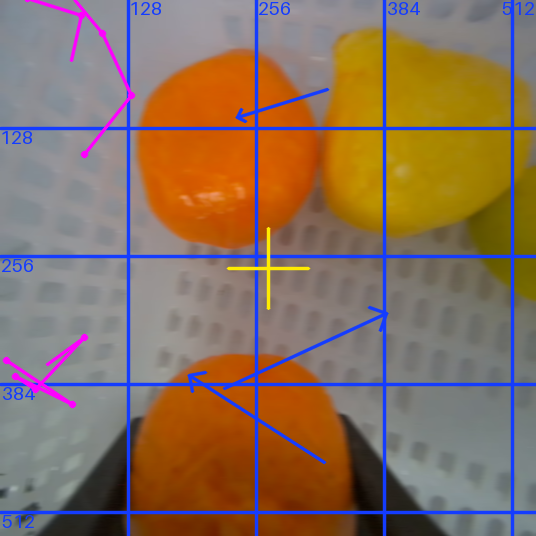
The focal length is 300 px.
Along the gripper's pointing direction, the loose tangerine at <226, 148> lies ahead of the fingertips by 2.7 cm.
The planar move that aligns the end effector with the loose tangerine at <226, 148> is 0.2 cm to the left and 7.5 cm up.
